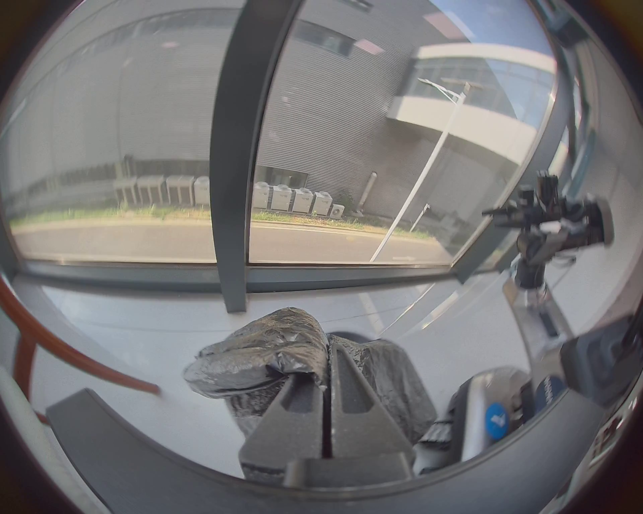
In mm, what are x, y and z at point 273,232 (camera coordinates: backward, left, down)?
(-528, 147, -78)

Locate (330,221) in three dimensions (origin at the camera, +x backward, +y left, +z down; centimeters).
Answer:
(-56.9, -3.2, -12.0)

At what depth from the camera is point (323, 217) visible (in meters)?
0.549

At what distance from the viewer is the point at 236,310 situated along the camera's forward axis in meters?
0.478

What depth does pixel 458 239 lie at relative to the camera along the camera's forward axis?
942 millimetres

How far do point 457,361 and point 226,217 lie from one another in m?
0.977

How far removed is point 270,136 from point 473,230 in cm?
130.5

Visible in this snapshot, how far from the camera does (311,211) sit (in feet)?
1.709

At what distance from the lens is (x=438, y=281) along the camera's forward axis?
98.9 cm

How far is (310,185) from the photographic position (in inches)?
18.07

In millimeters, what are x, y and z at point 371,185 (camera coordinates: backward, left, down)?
(-520, -161, -229)

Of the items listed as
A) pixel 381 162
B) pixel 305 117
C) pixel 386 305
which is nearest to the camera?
pixel 305 117

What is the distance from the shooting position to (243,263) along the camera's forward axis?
1.209ft

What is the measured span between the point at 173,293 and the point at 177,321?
10.0 centimetres

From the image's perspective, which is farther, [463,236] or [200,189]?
[463,236]

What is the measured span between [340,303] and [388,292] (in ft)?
0.911

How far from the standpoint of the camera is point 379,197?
0.562m

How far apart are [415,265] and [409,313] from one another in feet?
1.101

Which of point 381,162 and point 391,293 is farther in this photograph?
point 391,293

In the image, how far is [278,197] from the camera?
45.5 centimetres

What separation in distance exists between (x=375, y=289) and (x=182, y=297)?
75.1cm

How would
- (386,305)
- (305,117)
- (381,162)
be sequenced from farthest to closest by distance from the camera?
(386,305), (381,162), (305,117)
